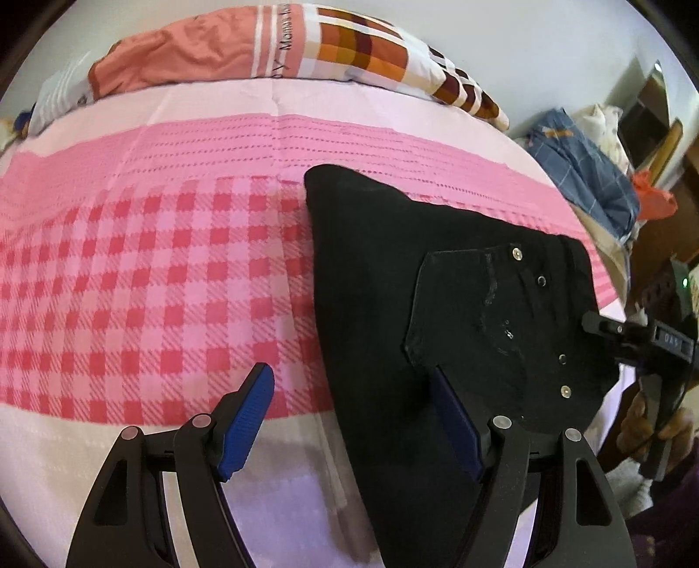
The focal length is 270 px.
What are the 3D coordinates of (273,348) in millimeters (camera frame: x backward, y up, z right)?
(-133, -28, -39)

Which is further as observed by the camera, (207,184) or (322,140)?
(322,140)

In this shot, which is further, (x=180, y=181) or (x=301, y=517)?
(x=180, y=181)

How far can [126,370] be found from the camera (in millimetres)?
100

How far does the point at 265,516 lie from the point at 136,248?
0.17 meters

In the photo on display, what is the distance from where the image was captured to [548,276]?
168 millimetres

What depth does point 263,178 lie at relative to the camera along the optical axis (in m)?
0.18

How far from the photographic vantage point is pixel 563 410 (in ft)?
0.42

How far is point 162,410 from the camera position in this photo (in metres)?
0.10

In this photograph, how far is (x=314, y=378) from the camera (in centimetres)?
13.4

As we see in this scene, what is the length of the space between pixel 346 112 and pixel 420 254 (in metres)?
0.26

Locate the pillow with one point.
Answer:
(305, 44)

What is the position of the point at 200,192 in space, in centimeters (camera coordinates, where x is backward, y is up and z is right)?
(-15.6, 7.1, -10.4)

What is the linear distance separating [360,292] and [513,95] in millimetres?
912

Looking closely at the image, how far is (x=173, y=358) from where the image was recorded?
113 millimetres

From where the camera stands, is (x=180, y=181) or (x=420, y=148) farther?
(x=420, y=148)

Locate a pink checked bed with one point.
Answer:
[130,284]

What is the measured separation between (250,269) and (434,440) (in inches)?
5.31

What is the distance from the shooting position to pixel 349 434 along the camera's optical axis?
11.3 cm
